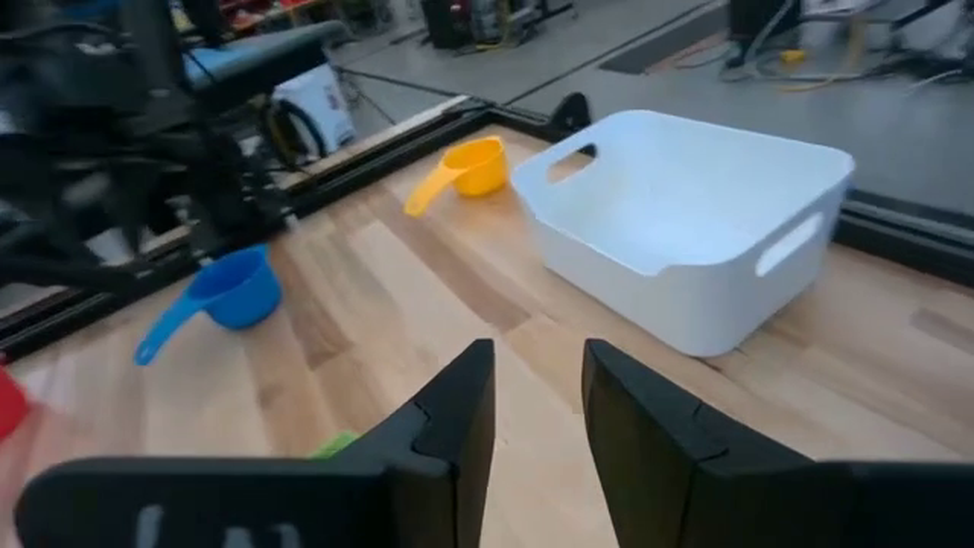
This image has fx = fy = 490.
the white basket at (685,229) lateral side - right
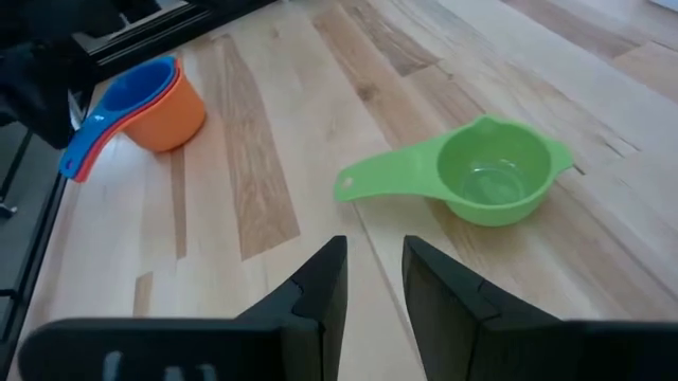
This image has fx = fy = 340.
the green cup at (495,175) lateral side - right
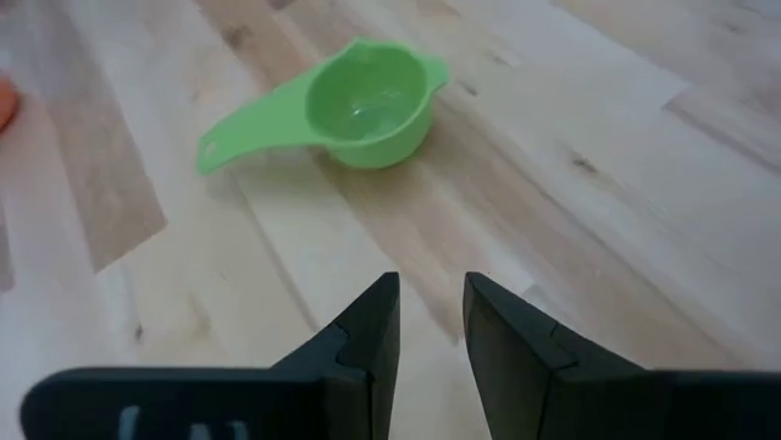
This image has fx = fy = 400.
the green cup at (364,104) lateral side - left
